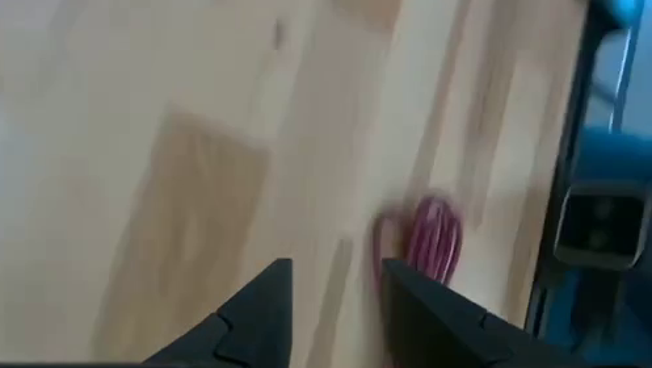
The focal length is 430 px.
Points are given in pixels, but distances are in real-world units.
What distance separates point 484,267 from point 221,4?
0.633 ft

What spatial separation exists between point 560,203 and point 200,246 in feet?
0.716

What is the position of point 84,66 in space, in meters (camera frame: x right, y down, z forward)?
(-0.087, -0.042, 0.149)

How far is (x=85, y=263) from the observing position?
146mm

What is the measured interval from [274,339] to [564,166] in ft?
0.872

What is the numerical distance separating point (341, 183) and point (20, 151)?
12.8 centimetres

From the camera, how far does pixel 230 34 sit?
17.7 cm

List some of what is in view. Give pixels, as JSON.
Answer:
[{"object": "cord", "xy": [423, 250]}]

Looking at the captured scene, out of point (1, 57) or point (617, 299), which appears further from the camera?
point (617, 299)

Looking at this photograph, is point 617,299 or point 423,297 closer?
point 423,297

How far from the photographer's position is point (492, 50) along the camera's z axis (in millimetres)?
254

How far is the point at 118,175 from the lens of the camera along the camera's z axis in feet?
0.502

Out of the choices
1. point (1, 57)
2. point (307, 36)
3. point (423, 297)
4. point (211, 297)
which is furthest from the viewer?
point (307, 36)

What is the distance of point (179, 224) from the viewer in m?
0.163

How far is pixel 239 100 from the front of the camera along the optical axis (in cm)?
17.8

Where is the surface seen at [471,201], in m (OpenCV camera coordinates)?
(0.081, 0.010, 0.241)

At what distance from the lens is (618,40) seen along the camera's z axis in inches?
12.46

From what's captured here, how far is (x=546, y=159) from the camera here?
27.5cm
